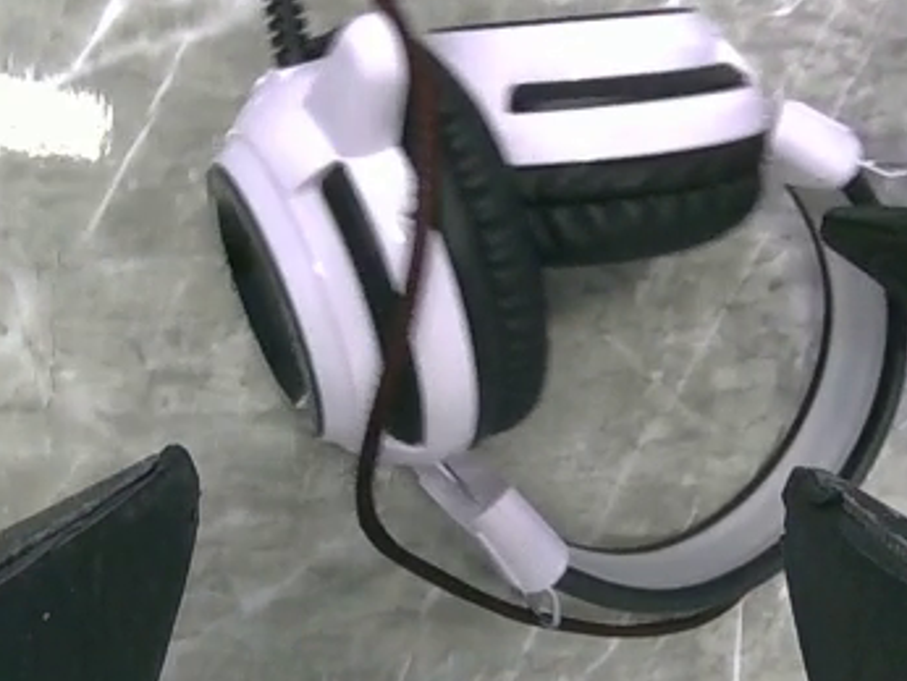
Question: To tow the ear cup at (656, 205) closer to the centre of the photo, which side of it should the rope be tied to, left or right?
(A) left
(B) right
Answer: A

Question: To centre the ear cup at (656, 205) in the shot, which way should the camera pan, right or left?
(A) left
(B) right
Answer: B

